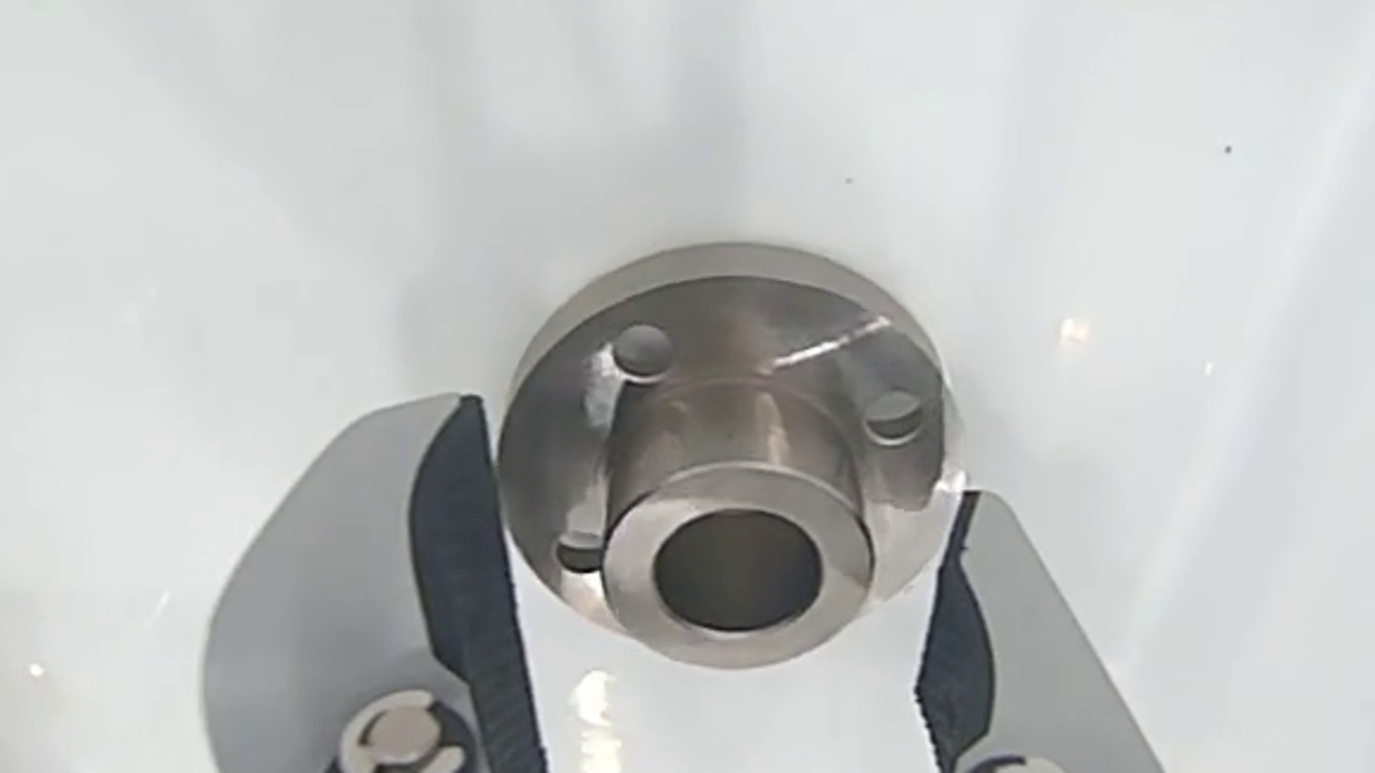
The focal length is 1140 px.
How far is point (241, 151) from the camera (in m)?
0.117
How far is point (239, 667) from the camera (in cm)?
9.2
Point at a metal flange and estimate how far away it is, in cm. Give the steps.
Location: (721, 453)
Edge pixels: (710, 245), (742, 669)
Span in the image = sqrt((742 - 710)^2 + (669 - 245)^2) = 425 px
True span ≈ 4.8 cm
Distance from the camera = focal length * true span / span in the image = 1140 * 4.8 / 425 = 12.9 cm
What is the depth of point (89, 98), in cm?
11.3
